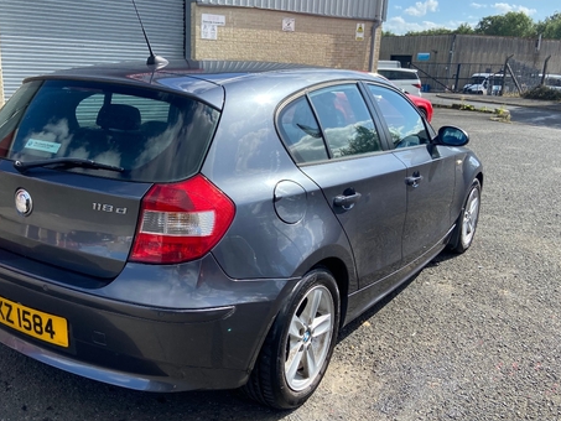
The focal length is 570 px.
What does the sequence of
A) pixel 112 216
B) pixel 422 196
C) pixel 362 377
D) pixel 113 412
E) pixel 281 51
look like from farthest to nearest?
1. pixel 281 51
2. pixel 422 196
3. pixel 362 377
4. pixel 113 412
5. pixel 112 216

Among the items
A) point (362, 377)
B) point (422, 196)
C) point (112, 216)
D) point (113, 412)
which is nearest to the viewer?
point (112, 216)

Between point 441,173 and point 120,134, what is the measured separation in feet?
8.54

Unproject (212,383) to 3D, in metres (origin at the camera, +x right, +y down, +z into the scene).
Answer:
(-0.30, 0.75, 2.47)

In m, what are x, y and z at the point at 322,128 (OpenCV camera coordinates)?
(0.23, -0.45, 3.10)

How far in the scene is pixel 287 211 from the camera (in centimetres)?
260

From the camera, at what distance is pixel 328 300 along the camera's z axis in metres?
2.99

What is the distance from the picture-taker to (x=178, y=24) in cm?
1379

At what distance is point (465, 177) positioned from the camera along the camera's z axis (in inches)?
190

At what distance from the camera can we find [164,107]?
2.49m

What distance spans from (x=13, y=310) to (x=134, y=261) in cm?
72

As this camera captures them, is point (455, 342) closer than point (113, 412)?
No

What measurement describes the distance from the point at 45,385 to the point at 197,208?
1399 mm

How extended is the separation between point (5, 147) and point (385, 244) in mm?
2171

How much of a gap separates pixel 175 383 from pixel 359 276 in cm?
127

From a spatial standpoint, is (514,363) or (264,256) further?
(514,363)

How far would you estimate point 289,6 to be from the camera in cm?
1539

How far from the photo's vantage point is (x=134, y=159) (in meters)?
2.38

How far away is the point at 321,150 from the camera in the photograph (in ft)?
9.88

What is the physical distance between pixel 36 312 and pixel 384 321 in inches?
90.9

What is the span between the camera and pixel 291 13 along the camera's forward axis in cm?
1554

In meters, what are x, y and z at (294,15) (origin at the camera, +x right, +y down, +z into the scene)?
(0.37, -5.34, 15.63)

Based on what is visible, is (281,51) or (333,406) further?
(281,51)
